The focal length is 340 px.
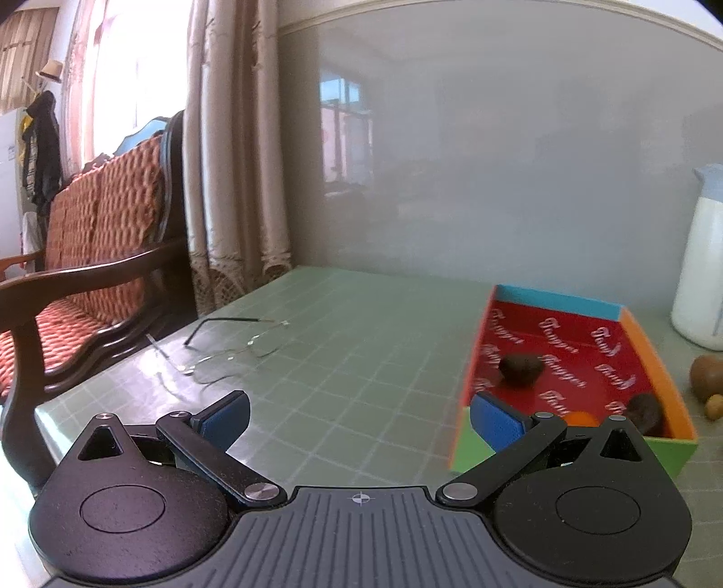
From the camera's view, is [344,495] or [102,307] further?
[102,307]

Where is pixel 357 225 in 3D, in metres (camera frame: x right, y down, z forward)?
(-0.007, -0.165, 0.627)

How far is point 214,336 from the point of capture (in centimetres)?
37.8

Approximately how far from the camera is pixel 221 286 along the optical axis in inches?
24.36

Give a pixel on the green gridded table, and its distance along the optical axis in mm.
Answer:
(362, 353), 345 mm

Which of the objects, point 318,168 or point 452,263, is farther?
point 318,168

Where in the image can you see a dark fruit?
(521,369)

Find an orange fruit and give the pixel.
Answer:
[583,419]

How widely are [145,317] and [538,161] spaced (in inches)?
32.85

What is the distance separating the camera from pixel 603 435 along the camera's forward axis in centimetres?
7.2

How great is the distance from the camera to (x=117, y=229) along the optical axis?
0.731 m

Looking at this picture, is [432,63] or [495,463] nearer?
[495,463]

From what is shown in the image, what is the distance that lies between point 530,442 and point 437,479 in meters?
0.138

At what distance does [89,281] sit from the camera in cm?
46.4

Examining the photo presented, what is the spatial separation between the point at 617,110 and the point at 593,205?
17.3 cm

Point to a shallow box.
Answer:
(655, 362)

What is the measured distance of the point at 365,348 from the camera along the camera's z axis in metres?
0.356

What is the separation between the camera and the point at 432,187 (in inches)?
21.28

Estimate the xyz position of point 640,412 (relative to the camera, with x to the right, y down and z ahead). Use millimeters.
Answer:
(216, 77, 187)

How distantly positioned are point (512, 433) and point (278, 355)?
279 mm

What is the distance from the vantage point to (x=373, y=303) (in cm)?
47.0
